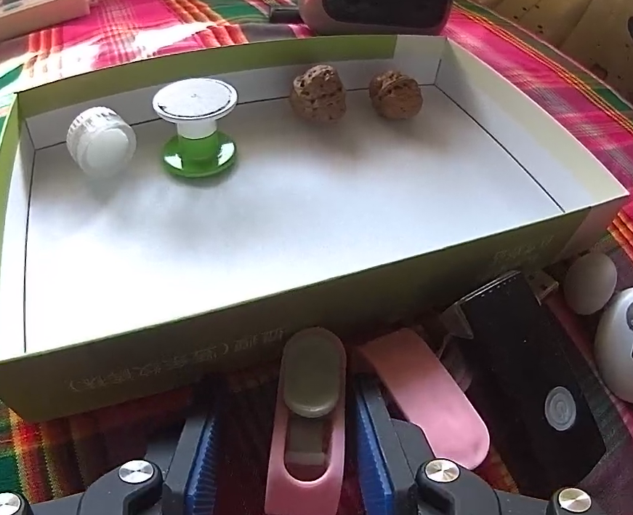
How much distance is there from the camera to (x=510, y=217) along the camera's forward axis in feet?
0.622

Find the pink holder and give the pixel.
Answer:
(307, 431)

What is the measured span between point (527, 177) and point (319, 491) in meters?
0.186

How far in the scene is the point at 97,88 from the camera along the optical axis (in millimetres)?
179

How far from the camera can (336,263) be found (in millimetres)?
161

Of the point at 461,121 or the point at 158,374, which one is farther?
the point at 461,121

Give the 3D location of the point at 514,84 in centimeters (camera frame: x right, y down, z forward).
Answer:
(15.1, -13.1, 29.7)

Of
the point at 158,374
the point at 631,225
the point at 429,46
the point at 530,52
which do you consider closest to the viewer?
the point at 158,374

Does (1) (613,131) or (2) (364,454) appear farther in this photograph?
(1) (613,131)

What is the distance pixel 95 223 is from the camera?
0.159m

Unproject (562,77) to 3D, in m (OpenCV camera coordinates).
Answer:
(0.219, -0.159, 0.330)

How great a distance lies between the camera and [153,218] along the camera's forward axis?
0.164 metres

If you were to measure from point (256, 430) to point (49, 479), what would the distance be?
63 mm

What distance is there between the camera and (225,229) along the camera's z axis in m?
0.165

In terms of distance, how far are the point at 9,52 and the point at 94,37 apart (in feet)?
0.251

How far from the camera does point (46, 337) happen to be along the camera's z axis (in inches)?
4.90

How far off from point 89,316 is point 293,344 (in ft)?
0.232

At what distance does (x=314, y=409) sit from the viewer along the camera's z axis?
0.103 metres
